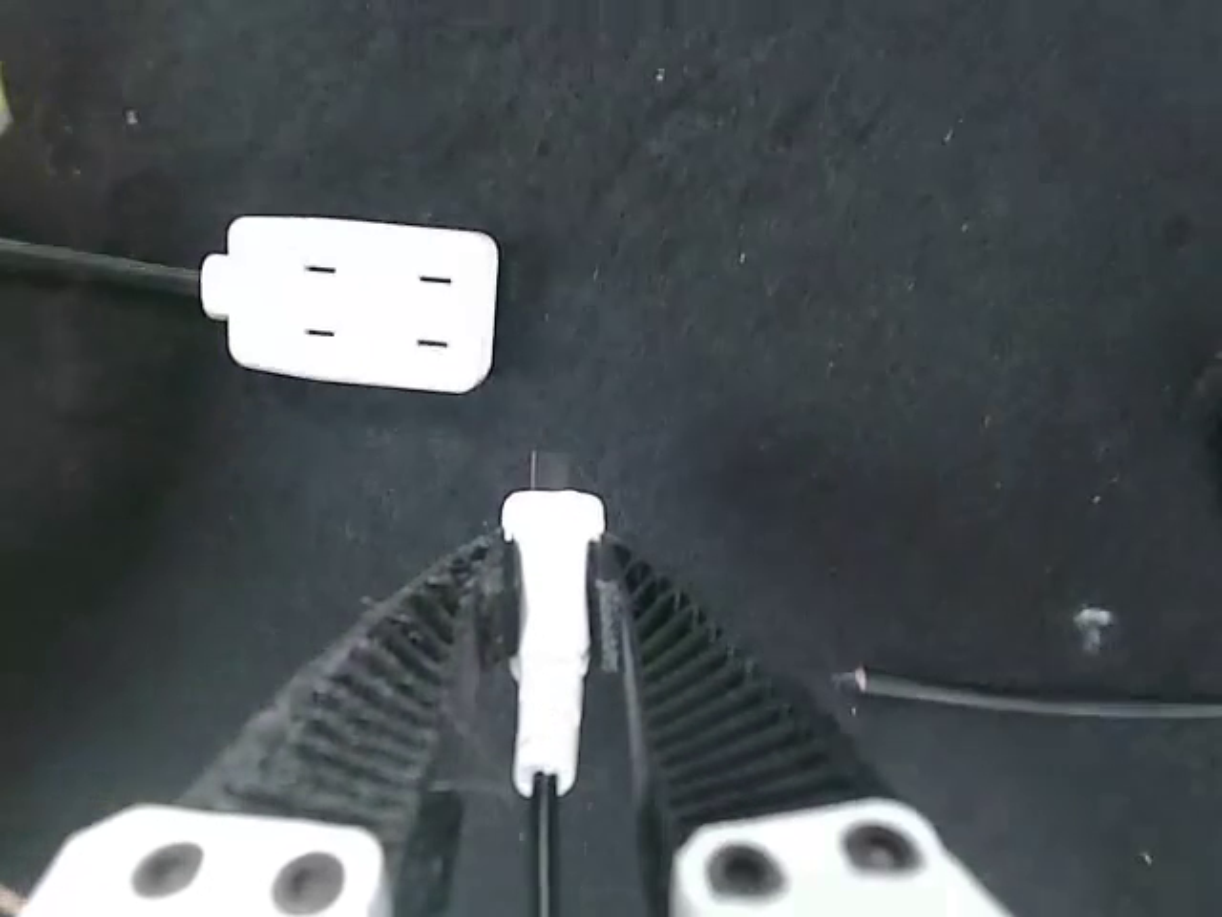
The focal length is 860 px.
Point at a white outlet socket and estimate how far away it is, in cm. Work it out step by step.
Location: (359, 304)
Edge pixels: (201, 290), (492, 314)
Size in the image = sqrt((492 - 201)^2 + (314 - 290)^2) = 292 px
True size: about 5.6 cm
Depth = focal length * true size / size in the image = 860 * 5.6 / 292 = 16.5 cm
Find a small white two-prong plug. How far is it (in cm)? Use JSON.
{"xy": [550, 619], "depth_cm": 12.6}
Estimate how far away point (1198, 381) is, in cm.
18.6
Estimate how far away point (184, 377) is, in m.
0.183
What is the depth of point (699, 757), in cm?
8.8
